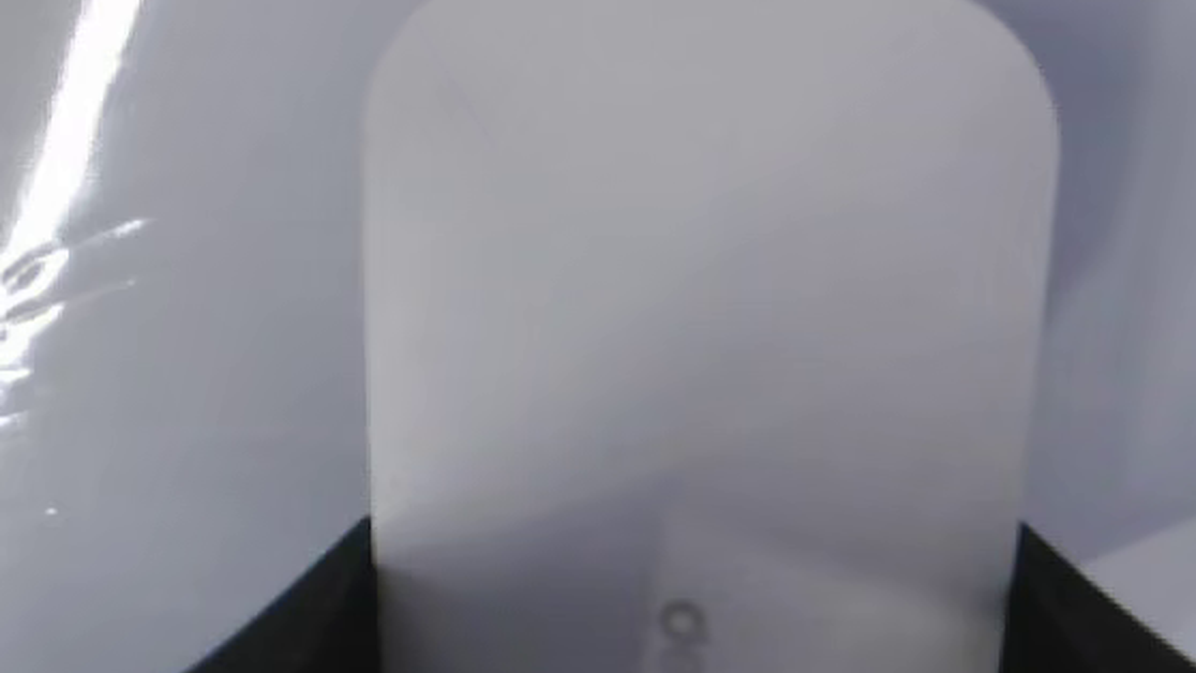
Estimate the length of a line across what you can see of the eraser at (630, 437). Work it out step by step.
Actual size ~ 6.1 cm
Opposite edges: (369, 437), (1025, 437)
Size in the image = 1025 - 369 = 656 px
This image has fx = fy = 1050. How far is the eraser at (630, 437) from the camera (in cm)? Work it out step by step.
Depth = focal length * actual size / size in the image = 1050 * 6.1 / 656 = 9.8 cm
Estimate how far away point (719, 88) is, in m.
0.09
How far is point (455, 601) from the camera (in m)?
0.10
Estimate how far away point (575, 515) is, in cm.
9.9
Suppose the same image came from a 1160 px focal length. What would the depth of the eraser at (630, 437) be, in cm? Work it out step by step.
Depth = focal length * actual size / size in the image = 1160 * 6.1 / 656 = 10.8 cm
